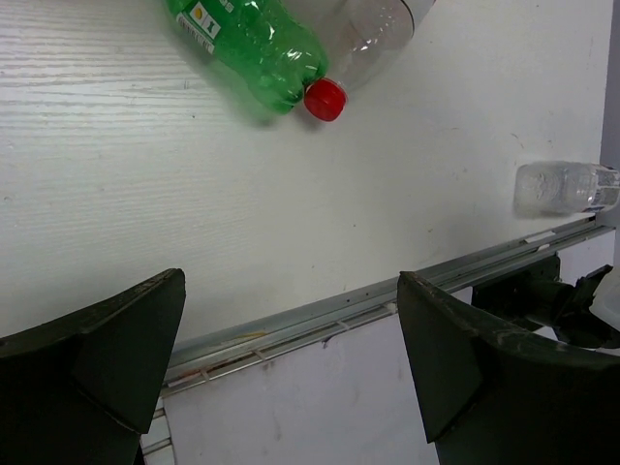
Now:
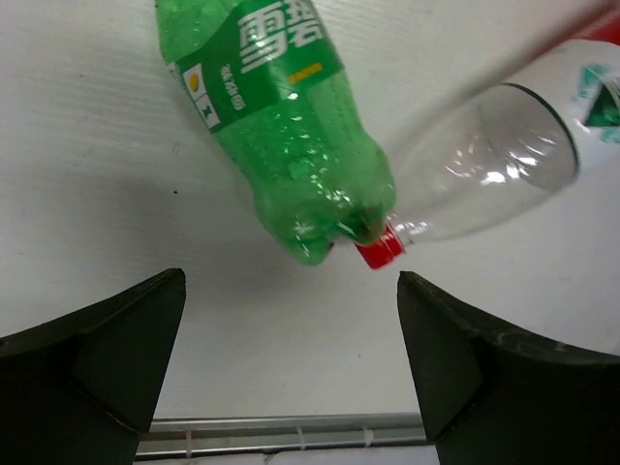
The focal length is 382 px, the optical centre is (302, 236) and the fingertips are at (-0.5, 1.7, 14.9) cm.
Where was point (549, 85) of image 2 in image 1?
out of view
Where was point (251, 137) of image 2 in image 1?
[242, 28]
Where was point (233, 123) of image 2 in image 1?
[229, 22]
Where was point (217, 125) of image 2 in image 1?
[219, 31]
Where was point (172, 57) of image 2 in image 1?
[178, 10]
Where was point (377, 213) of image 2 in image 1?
[319, 74]
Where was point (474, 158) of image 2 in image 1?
[363, 22]
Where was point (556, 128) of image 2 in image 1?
out of view
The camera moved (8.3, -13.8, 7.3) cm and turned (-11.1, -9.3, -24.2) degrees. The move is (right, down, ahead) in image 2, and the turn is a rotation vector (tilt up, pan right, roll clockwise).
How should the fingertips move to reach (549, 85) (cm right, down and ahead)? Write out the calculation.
Same point in image 1: out of view, so can't triangulate
Depth by eye ≈ 16.4 cm
Right of the camera ≈ 10.8 cm
Down from the camera ≈ -6.6 cm
Offset = (right, down, depth) - fingertips = (10.8, -6.6, 16.4) - (-0.5, 1.7, 14.9) = (11.3, -8.3, 1.5) cm
Between the fingers? no
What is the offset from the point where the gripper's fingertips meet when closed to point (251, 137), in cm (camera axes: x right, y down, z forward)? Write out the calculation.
Same point in image 1: (242, 28)
Lens distortion: small
Without the rotation = (242, 28) rotated by (11.1, 9.3, 24.2) degrees = (420, -75)
Disparity in y = -75 - 137 = -212 px
Pixels from centre = -75 - 236 = -311 px
Depth = (focal length × move down - pixels from centre × move ahead) / disparity = (382 × (-13.8) - (-311) × 7.3) / (-212) = (-5271.6 - (-2270.3)) / (-212) = -3001.3 / (-212) = 14.2 cm
Right of the camera = (x - centre x) × depth / focal length = (251 - 302) × 14.2 / 382 = -1.9 cm
Down from the camera = (y - centre y) × depth / focal length = (137 - 236) × 14.2 / 382 = -3.7 cm
Offset = (right, down, depth) - fingertips = (-1.9, -3.7, 14.2) - (-0.5, 1.7, 14.9) = (-1.4, -5.4, -0.7) cm
Between the fingers? no
